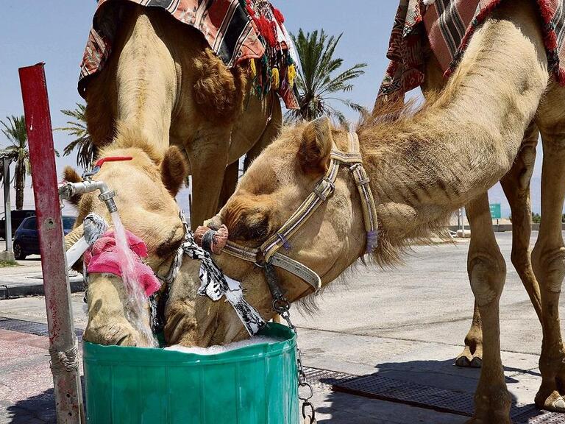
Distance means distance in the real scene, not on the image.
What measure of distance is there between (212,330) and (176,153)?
4.51ft

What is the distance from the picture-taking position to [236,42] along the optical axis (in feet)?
17.9

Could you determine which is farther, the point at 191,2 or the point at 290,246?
the point at 191,2

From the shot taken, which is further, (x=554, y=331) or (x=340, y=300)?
(x=340, y=300)

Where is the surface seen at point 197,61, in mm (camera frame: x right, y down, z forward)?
(-661, -1169, 5162)

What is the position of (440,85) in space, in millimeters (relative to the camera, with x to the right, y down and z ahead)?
(998, -798, 4212)

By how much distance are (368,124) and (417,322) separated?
4.39 metres

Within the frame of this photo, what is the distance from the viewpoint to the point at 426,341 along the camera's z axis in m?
5.75

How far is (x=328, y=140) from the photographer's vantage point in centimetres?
240

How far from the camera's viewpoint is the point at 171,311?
2.29 m

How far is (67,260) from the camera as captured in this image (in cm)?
239

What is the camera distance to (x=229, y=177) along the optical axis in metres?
6.90

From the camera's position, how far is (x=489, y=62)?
2938 mm

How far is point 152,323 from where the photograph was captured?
2402mm

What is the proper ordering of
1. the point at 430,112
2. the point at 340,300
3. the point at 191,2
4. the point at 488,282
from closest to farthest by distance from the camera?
the point at 430,112
the point at 488,282
the point at 191,2
the point at 340,300

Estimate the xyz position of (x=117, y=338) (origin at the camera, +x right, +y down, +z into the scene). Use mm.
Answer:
(-551, 421, 2214)

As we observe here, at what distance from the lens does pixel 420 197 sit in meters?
2.54

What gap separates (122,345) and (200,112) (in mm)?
3324

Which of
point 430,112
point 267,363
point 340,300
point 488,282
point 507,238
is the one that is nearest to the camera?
point 267,363

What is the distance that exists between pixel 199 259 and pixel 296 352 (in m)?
0.56

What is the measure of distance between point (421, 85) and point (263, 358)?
2857 millimetres

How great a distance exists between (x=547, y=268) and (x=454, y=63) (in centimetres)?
166

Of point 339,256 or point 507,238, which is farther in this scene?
point 507,238
